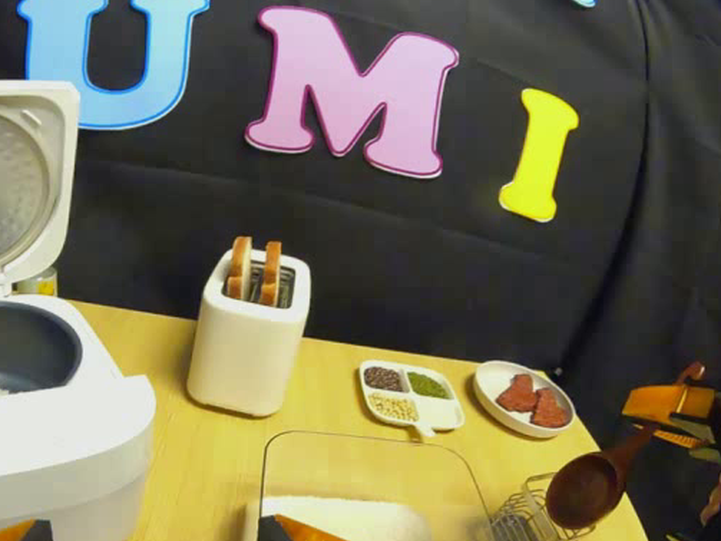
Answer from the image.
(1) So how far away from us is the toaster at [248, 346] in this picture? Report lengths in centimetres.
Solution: 47.4
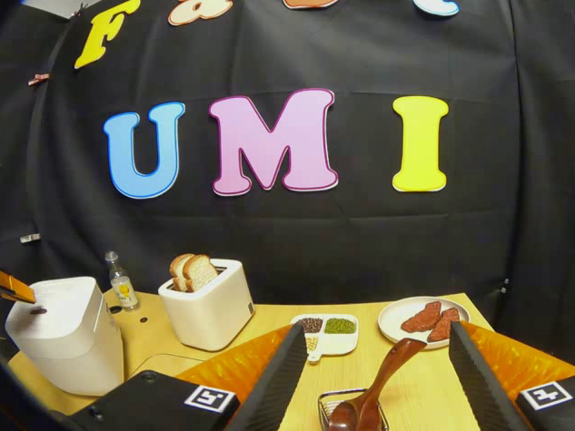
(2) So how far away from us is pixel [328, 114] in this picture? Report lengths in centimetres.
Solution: 74.9
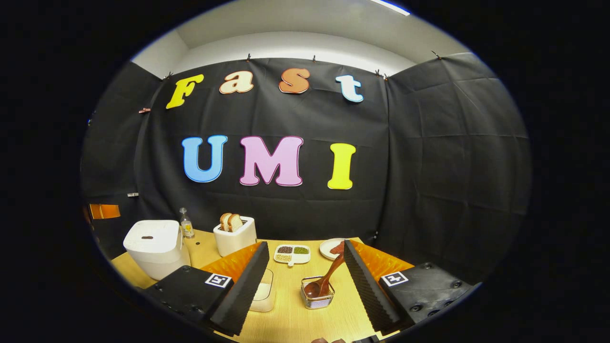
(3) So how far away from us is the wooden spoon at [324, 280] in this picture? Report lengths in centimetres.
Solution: 31.8
